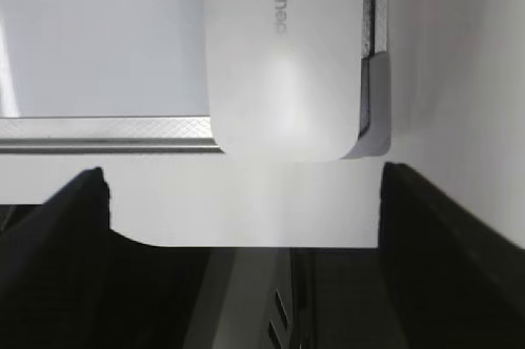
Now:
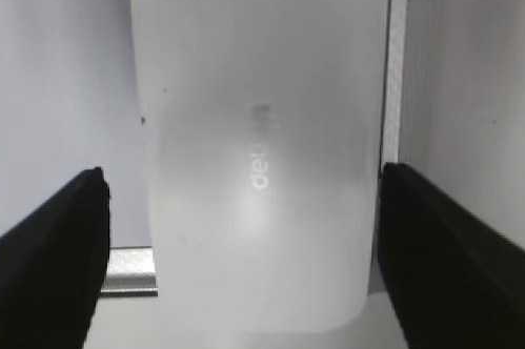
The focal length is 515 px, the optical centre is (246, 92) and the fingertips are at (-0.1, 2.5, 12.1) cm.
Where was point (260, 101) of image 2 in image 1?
out of view
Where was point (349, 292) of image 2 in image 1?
[344, 128]
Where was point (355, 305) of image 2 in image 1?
[348, 141]
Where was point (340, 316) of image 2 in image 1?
[337, 149]
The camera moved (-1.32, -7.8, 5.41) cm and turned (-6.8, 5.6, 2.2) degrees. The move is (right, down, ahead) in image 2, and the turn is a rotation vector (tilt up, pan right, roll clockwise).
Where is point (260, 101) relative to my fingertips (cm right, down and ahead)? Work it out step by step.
Same point in image 1: out of view, so can't triangulate
Estimated depth: about 14.6 cm
Right of the camera = (x - centre x) * depth / focal length = (260 - 246) * 14.6 / 515 = 0.4 cm
Down from the camera = (y - centre y) * depth / focal length = (101 - 92) * 14.6 / 515 = 0.3 cm
From the fingertips = (right, down, depth) - fingertips = (0.4, 0.3, 14.6) - (-0.1, 2.5, 12.1) = (0.5, -2.2, 2.5) cm
Would closing now pinch that exact spot? no
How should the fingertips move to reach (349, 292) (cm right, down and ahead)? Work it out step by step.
Same point in image 1: (344, 128)
Lens distortion: small
With the camera's turn undone = (344, 128) rotated by (6.8, -5.6, -2.2) degrees = (293, 64)
Disparity in y = 64 - 292 = -228 px
Pixels from centre = 64 - 92 = -28 px
Depth = (focal length * move down - pixels from centre * move ahead) / disparity = (515 * (-7.8) - (-28) * 5.41) / (-228) = (-4017 - (-151.48)) / (-228) = -3865.52 / (-228) = 17.0 cm
Right of the camera = (x - centre x) * depth / focal length = (349 - 246) * 17.0 / 515 = 3.4 cm
Down from the camera = (y - centre y) * depth / focal length = (292 - 92) * 17.0 / 515 = 6.6 cm
From the fingertips = (right, down, depth) - fingertips = (3.4, 6.6, 17.0) - (-0.1, 2.5, 12.1) = (3.5, 4.1, 4.9) cm
Would closing now pinch that exact spot? no
